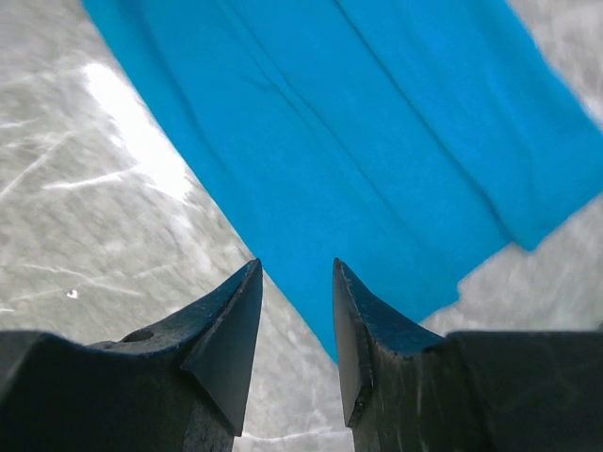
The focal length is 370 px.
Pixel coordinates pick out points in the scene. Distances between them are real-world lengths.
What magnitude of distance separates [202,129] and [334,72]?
4.05 inches

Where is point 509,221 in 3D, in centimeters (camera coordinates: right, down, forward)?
(14.5, -0.2, 26.6)

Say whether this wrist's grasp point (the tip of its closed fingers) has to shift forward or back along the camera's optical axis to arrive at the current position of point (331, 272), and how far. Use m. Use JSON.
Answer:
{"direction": "forward", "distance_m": 0.126}

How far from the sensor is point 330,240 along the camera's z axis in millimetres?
273

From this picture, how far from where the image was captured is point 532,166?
26.4 cm

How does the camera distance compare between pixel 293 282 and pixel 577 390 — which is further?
pixel 293 282

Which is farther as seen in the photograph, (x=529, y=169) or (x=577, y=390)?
(x=529, y=169)

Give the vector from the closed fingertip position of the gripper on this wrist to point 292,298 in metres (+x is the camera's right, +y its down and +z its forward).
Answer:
(-0.007, 0.037, 0.128)

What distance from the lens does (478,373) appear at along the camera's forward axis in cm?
3.2

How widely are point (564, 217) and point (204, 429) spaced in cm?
28.6

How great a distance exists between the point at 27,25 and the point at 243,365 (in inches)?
11.77

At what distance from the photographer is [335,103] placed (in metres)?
0.264

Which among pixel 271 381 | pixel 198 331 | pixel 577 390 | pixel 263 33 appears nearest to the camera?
pixel 577 390

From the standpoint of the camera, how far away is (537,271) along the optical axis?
27.7cm

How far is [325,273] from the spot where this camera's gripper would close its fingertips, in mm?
129

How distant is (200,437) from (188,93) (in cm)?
24.0

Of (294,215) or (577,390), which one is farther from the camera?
(294,215)

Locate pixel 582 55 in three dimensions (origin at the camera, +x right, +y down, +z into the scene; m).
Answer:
(0.195, -0.121, 0.262)

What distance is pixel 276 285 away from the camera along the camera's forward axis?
27.9 cm

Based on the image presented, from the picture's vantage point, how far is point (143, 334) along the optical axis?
77mm

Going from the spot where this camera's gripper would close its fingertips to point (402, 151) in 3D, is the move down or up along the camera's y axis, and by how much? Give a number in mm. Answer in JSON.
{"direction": "up", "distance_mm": 71}

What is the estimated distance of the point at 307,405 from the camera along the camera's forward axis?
0.944 ft

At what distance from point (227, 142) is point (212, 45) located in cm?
6.9

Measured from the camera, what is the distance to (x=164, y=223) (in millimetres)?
275

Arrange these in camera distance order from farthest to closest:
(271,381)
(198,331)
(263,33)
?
(271,381)
(263,33)
(198,331)

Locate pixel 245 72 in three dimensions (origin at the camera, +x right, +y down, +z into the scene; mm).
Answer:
(-45, -107, 262)

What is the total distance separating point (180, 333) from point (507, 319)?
0.901 ft
